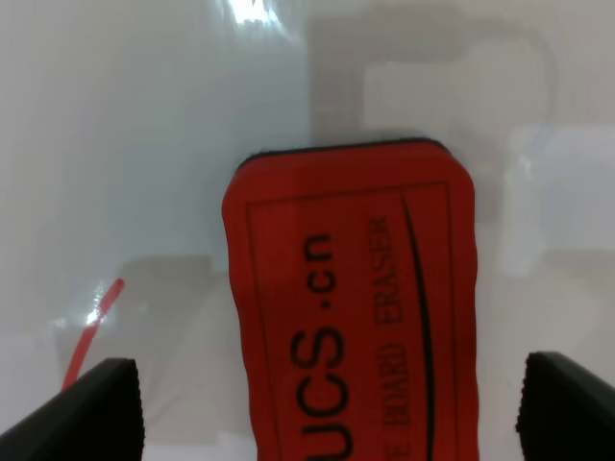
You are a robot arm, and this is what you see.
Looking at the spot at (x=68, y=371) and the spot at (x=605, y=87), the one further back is the spot at (x=68, y=371).
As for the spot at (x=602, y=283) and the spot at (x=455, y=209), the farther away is the spot at (x=602, y=283).
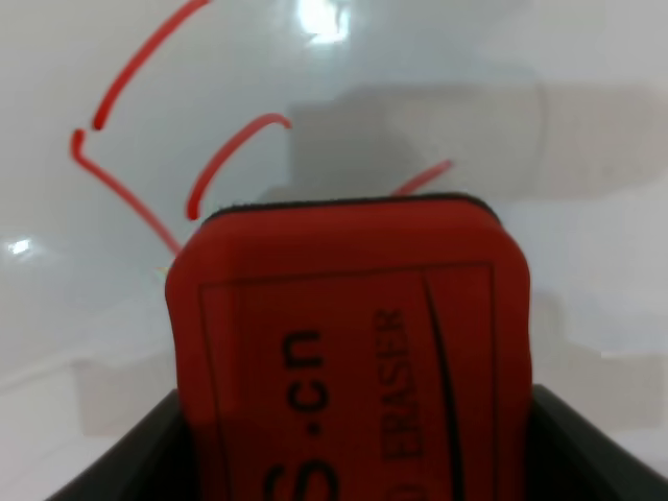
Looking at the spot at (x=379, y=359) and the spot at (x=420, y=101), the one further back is the spot at (x=420, y=101).
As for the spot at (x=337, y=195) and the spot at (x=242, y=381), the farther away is the spot at (x=337, y=195).
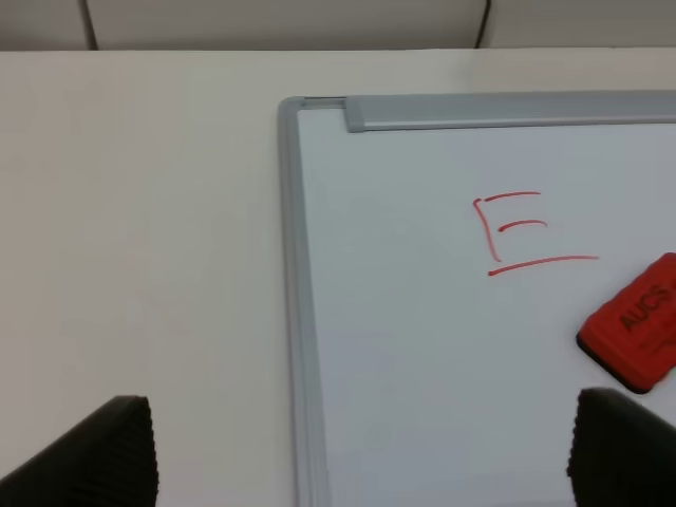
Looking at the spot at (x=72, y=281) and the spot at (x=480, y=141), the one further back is the spot at (x=480, y=141).
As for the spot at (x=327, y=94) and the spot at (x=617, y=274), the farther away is the spot at (x=327, y=94).
